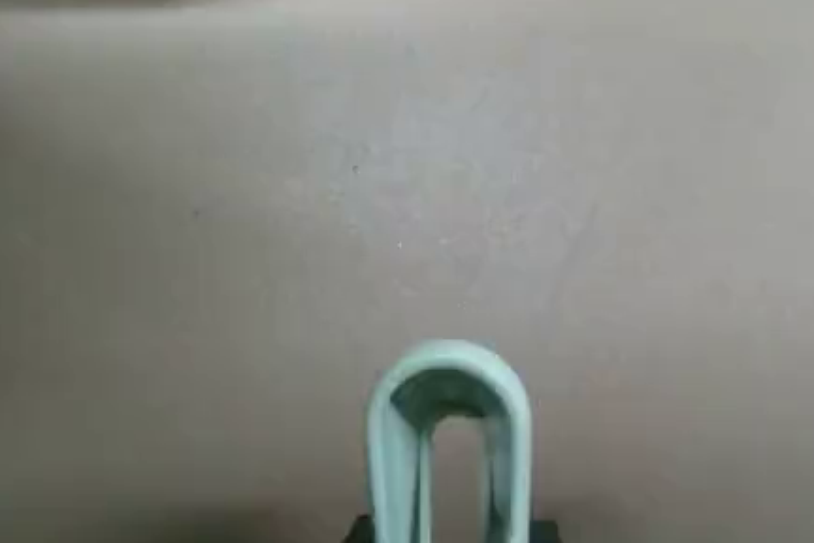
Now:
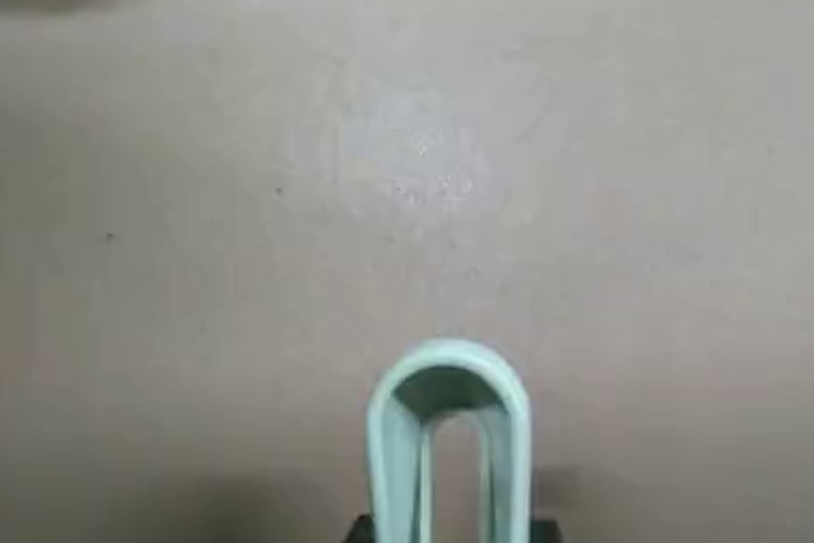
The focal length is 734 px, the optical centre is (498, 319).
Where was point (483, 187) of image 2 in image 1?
[551, 165]
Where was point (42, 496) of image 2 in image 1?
[131, 463]
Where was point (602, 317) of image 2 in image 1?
[666, 285]
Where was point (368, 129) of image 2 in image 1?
[441, 112]
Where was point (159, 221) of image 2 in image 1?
[242, 201]
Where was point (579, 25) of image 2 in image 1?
[638, 15]
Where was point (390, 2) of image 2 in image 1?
out of view
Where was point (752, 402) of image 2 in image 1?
[812, 363]
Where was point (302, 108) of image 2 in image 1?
[378, 94]
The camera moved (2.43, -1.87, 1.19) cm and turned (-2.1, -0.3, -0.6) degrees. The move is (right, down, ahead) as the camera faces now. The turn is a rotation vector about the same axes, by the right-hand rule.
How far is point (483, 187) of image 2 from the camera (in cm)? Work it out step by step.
In image 1: (551, 165)
Lens distortion: small
Without the rotation = (551, 165) rotated by (2.1, 0.3, 0.6) degrees = (557, 137)
Parallax in x = 557 - 483 = 74 px
Pixels from centre = 557 - 498 = 59 px
Depth = (focal length × move right - pixels from centre × move ahead) / parallax = (734 × 2.43 - 59 × 1.19) / 74 = (1783.62 - 70.21) / 74 = 1713.41 / 74 = 23.2 cm
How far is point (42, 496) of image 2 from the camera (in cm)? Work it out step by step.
In image 1: (131, 463)
Lens distortion: small
Without the rotation = (131, 463) rotated by (2.1, 0.3, 0.6) degrees = (137, 431)
Parallax in x = 137 - 42 = 95 px
Pixels from centre = 137 - 498 = -361 px
Depth = (focal length × move right - pixels from centre × move ahead) / parallax = (734 × 2.43 - (-361) × 1.19) / 95 = (1783.62 - (-429.59)) / 95 = 2213.21 / 95 = 23.3 cm
